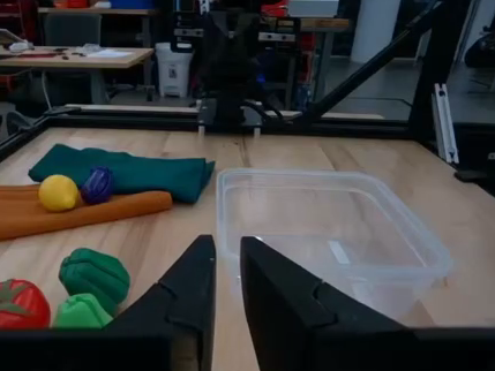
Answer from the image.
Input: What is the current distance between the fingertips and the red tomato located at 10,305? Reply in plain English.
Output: The Euclidean distance from the gripper fingertips to the red tomato located at 10,305 is 20.6 cm.
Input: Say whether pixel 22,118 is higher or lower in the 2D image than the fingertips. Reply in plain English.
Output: Pixel 22,118 is higher in the 2D image.
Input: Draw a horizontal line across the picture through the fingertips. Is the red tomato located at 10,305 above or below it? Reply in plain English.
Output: In the picture, the red tomato located at 10,305 is below the fingertips.
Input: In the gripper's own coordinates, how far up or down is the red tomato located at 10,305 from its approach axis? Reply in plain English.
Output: The TCP, moving up or down in the gripper's frame to center on the red tomato located at 10,305, needs to go 10.5 cm down.
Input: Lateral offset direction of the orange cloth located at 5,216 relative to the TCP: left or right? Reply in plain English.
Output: The orange cloth located at 5,216 lies to the gripper's left.
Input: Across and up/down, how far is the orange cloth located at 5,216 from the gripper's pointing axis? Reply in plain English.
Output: In the gripper's frame, pointing the fingers straight at the orange cloth located at 5,216 calls for a shift of 22.6 cm to the left and 11.5 cm down.
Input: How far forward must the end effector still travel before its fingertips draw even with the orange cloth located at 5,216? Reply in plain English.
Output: The axial distance from the jaws to the orange cloth located at 5,216 is 29.1 cm.
